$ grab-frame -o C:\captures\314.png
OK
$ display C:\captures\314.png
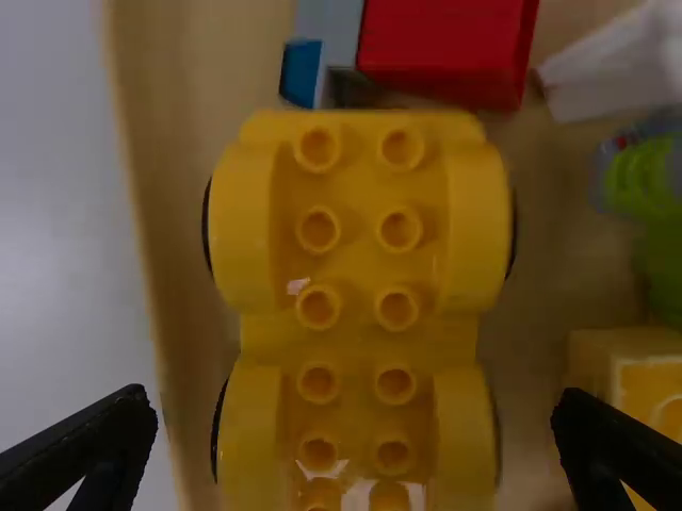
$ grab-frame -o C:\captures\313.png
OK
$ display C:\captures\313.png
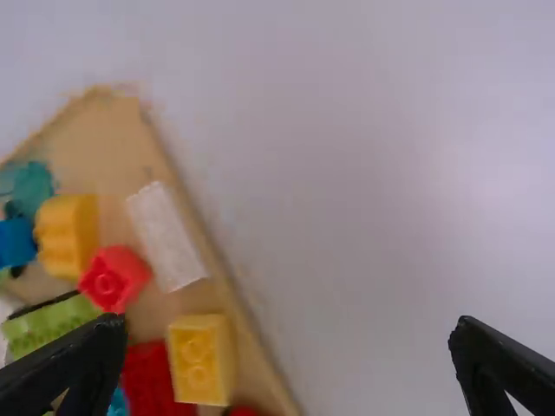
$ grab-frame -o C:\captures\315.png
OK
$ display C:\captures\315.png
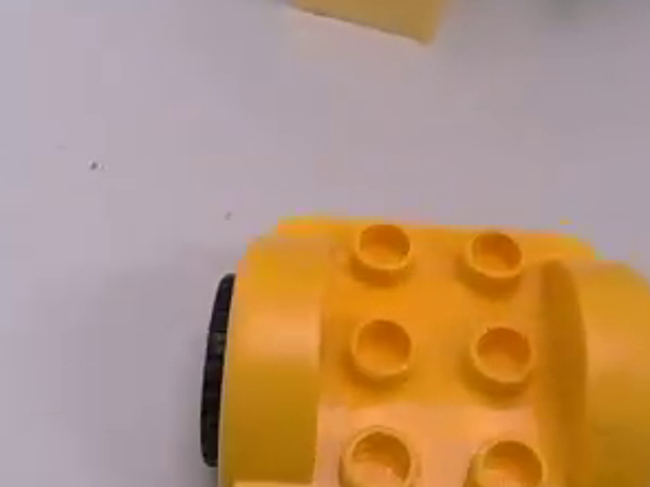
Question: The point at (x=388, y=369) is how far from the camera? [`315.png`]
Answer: approx. 0.112 meters

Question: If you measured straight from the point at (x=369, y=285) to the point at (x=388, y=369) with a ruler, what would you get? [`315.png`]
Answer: approx. 0.014 meters

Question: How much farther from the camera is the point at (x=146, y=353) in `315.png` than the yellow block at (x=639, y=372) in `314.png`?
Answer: 0.048 meters

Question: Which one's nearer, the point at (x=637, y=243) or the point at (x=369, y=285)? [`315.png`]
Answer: the point at (x=369, y=285)

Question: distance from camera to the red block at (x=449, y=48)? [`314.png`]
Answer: approx. 0.075 meters

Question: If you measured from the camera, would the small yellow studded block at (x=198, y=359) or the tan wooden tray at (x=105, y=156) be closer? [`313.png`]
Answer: the small yellow studded block

